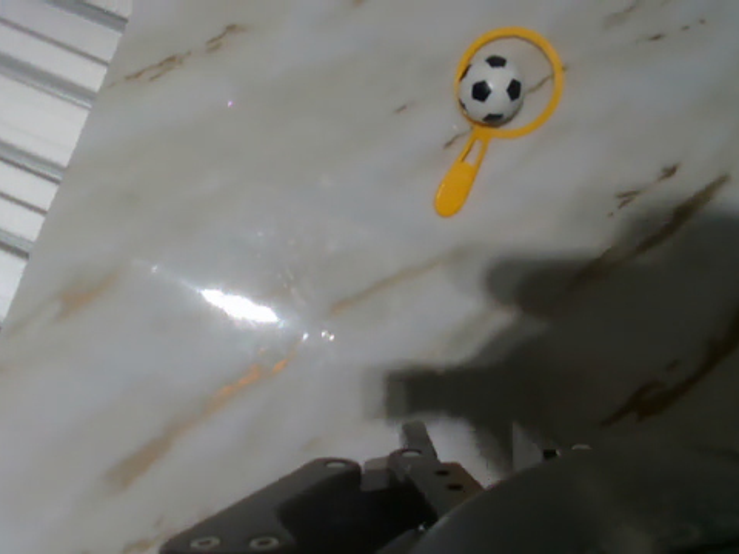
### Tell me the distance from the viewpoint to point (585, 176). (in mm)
Looks like 398 millimetres.

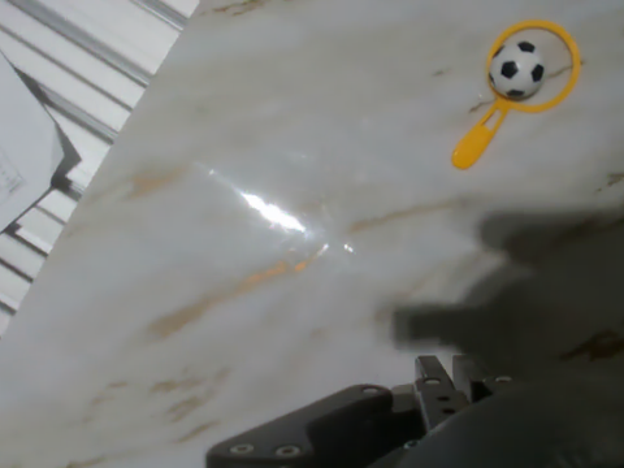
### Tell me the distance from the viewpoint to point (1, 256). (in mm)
Looks like 419 millimetres.

